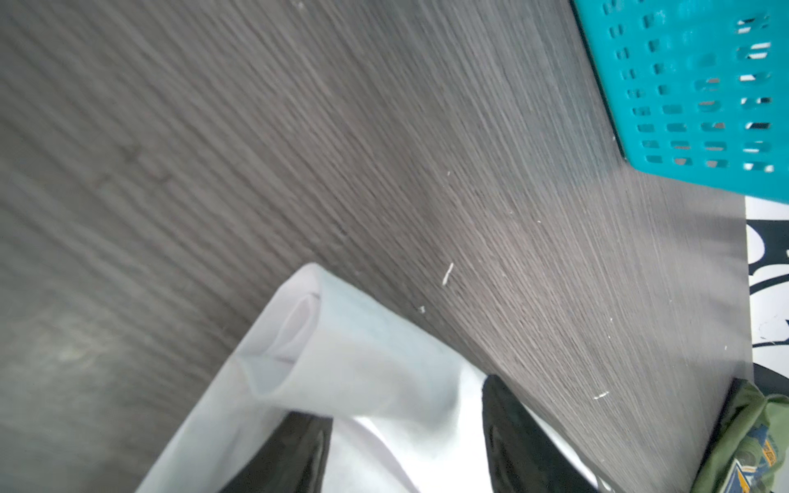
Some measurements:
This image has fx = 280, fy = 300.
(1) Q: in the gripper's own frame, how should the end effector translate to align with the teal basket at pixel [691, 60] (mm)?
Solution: right: 128 millimeters, up: 99 millimeters
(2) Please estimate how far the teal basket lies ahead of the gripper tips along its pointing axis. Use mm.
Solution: 76 millimeters
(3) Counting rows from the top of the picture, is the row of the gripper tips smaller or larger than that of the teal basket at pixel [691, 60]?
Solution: larger
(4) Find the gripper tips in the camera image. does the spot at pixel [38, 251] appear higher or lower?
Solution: higher
